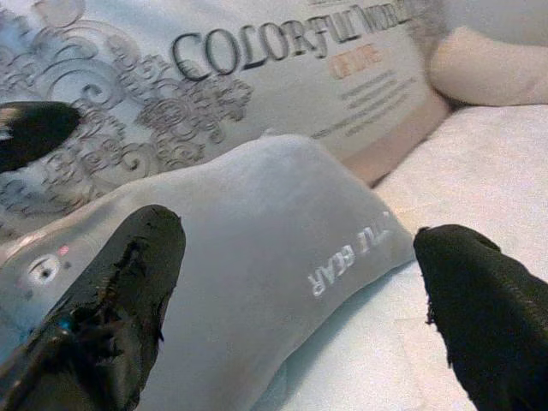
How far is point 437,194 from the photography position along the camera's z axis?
0.579m

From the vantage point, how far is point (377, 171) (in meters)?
0.655

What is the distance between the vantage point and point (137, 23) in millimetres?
397

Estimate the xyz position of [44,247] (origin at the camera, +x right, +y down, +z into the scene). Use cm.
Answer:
(-16.6, 3.2, 25.1)

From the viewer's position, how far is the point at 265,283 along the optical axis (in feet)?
0.961

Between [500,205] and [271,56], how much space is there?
0.404 m

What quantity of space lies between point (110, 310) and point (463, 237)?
81 millimetres

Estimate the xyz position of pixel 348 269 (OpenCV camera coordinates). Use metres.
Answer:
(0.076, 0.066, 0.347)

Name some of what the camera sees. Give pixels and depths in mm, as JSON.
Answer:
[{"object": "pillow", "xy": [257, 257], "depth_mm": 296}]

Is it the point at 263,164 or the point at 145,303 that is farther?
the point at 263,164

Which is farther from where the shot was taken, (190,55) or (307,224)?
(190,55)

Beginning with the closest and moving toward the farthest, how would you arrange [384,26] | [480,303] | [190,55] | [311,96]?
[480,303] → [190,55] → [311,96] → [384,26]

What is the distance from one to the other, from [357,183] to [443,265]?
0.319 m

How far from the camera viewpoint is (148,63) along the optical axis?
0.395 metres

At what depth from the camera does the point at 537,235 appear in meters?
0.428

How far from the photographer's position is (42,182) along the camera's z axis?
29.6 cm

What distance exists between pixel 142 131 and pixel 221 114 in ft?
0.357

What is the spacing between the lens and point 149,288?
0.075 m
